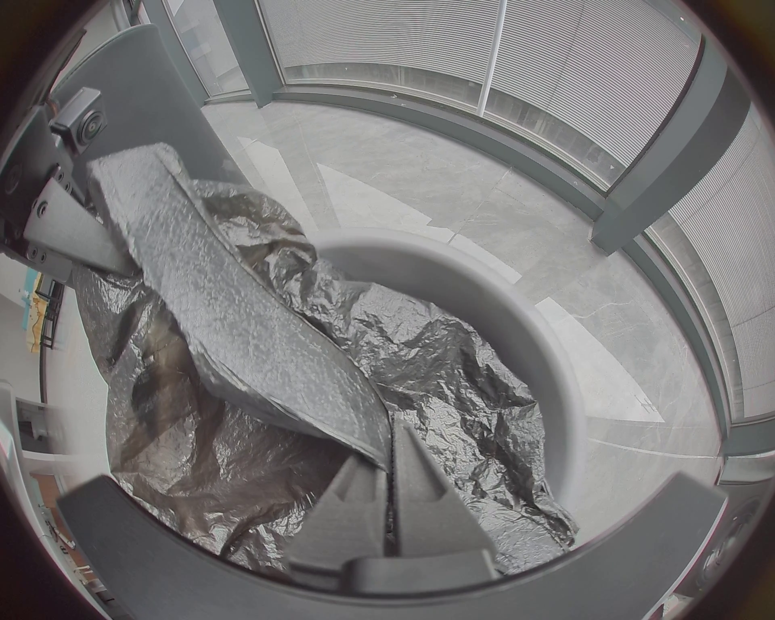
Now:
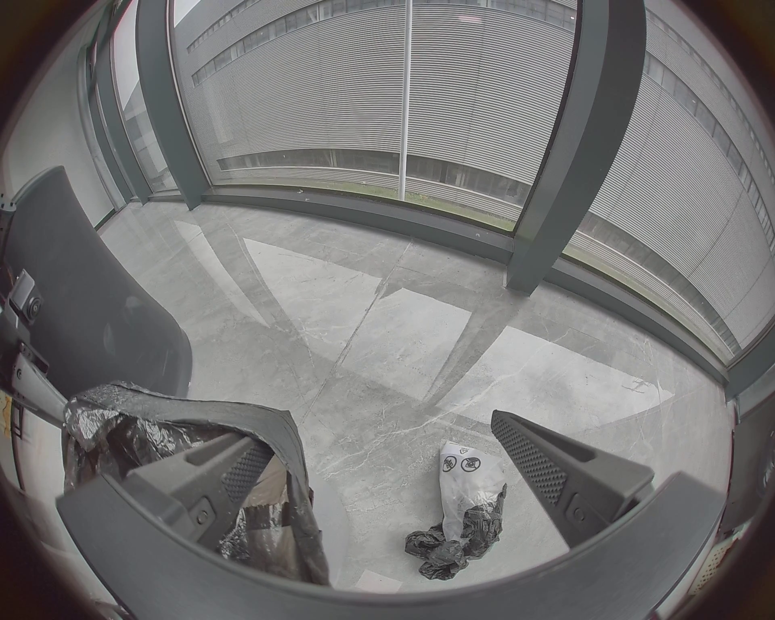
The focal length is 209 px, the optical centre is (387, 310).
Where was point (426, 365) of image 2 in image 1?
[516, 281]
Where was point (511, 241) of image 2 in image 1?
[603, 201]
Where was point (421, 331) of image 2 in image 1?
[515, 252]
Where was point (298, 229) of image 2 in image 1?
[391, 132]
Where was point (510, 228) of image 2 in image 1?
[604, 188]
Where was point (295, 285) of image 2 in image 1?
[394, 182]
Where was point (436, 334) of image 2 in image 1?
[528, 258]
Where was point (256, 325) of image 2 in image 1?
[351, 211]
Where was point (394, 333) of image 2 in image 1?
[492, 246]
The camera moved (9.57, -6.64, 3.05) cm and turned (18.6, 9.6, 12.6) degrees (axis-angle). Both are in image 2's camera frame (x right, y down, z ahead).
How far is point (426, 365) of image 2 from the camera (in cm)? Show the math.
Match in image 1: (516, 281)
Lens distortion: too large to triangulate
Depth by eye ≈ 32.4 cm
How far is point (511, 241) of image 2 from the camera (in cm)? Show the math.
Match in image 1: (603, 201)
Lens distortion: too large to triangulate
Depth by eye ≈ 46.6 cm
